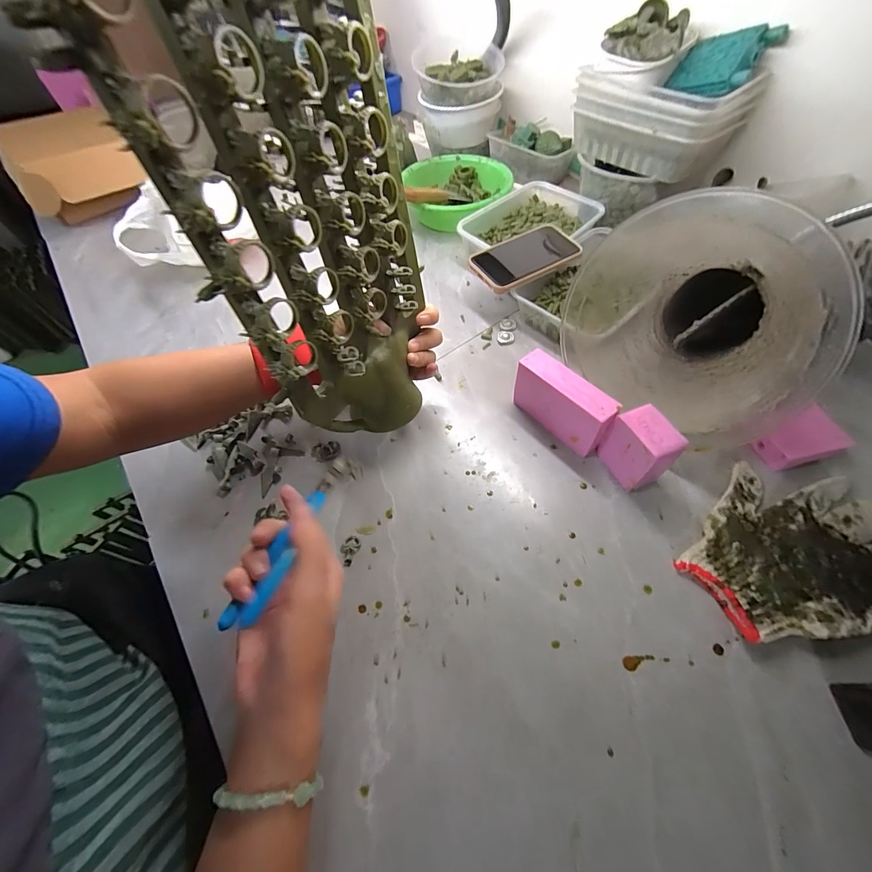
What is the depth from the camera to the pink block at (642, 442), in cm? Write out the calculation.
Edge pixels: (611, 474), (667, 419)
Physical size parallel to the image plane ~ 7.7 cm
Apparent size = sqrt((667 - 611)**2 + (474 - 419)**2) = 78 px
Focal length ~ 370 px
Depth = focal length * physical size / apparent size = 370 * 7.7 / 78 = 36.5 cm
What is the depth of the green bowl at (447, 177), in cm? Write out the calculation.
Edge pixels: (403, 183), (513, 183)
Physical size parallel to the image plane ~ 20.3 cm
Apparent size = 513 - 403 = 110 px
Depth = focal length * physical size / apparent size = 370 * 20.3 / 110 = 68.3 cm
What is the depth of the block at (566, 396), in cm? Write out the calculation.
Edge pixels: (516, 371), (605, 433)
Physical size parallel to the image plane ~ 11.7 cm
Apparent size = sqrt((605 - 516)**2 + (433 - 371)**2) = 108 px
Depth = focal length * physical size / apparent size = 370 * 11.7 / 108 = 40.1 cm
